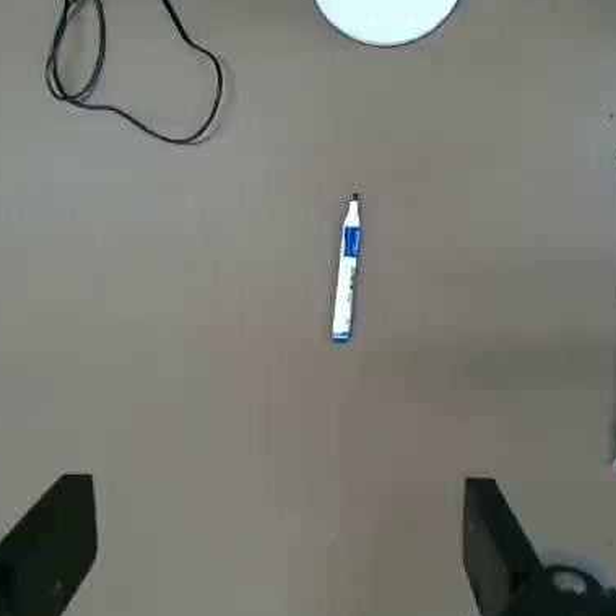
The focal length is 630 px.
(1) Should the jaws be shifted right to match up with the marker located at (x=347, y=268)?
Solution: yes
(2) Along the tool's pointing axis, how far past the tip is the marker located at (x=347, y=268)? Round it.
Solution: 17 in ahead.
